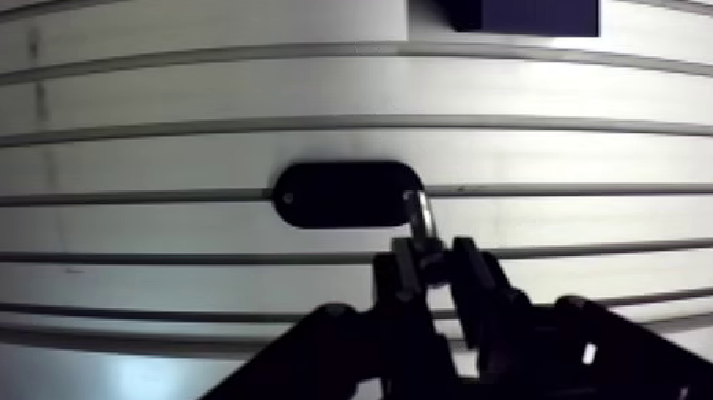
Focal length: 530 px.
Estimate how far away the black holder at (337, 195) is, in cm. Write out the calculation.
Real span ~ 4.5 cm
Edge pixels: (347, 162), (347, 228)
Span in the image = 228 - 162 = 66 px
Depth = focal length * real span / span in the image = 530 * 4.5 / 66 = 36.1 cm
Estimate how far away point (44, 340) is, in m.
0.405
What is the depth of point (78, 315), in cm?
40.6
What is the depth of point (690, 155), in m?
0.359
